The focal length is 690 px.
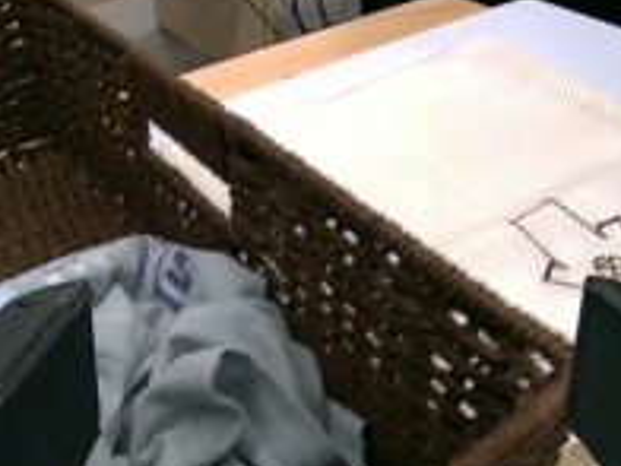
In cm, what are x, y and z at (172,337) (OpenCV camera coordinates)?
(-4.5, 3.4, 22.0)

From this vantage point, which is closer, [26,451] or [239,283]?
[26,451]

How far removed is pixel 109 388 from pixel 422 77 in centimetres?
39.2

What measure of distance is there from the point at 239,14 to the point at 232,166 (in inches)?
68.98

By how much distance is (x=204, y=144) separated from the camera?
267 mm

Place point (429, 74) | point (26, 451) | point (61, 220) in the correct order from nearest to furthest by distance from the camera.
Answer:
1. point (26, 451)
2. point (61, 220)
3. point (429, 74)

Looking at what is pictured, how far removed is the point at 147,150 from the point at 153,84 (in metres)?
0.043

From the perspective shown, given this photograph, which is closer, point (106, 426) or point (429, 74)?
point (106, 426)

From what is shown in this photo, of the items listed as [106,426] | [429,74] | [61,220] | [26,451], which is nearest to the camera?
[26,451]

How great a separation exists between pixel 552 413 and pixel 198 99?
0.171 meters

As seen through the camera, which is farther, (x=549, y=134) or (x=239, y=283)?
(x=549, y=134)

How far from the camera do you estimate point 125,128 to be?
0.335 metres

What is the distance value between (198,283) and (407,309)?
9.6 cm

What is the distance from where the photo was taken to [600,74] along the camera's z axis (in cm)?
54.7

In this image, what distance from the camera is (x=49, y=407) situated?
0.080 metres

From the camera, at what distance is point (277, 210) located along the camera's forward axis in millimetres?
242

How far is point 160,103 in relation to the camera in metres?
0.290

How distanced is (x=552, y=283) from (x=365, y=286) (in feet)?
0.573

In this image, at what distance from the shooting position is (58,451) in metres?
0.083

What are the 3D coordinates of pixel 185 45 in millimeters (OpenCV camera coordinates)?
(-388, -571, 2137)

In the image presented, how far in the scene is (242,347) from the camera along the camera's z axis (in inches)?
8.25

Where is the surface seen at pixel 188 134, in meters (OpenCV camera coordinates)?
(-0.049, -0.039, 0.276)

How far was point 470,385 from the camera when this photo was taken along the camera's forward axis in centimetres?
19.4
